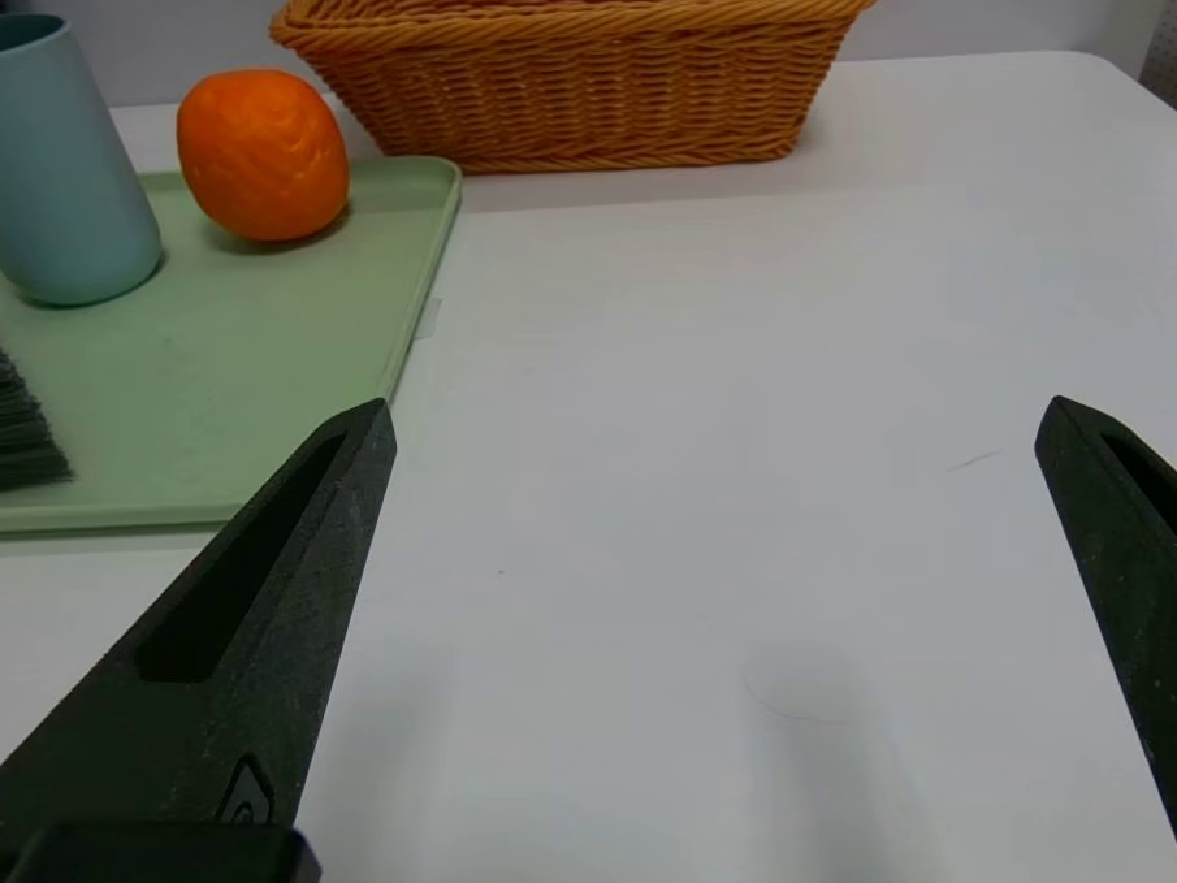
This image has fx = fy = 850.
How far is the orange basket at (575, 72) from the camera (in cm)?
41.8
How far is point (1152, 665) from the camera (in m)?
0.090
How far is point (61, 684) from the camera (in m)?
0.225
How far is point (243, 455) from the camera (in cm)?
28.9
